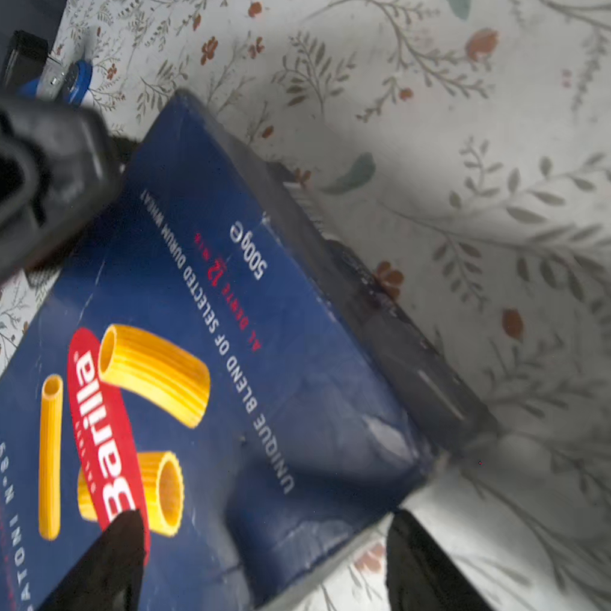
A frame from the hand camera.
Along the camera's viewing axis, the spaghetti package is 11.1 centimeters out.
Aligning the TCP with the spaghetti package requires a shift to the left.
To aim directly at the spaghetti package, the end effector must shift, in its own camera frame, up.
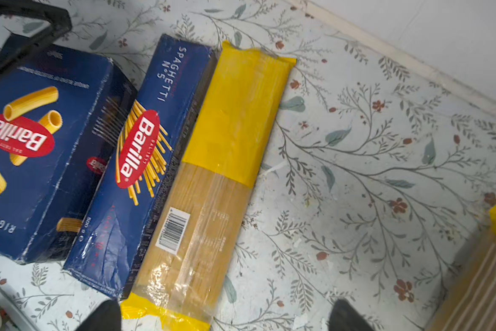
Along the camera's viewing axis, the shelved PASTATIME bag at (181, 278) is 27.3 centimeters out.
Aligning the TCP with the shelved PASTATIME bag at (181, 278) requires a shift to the left.
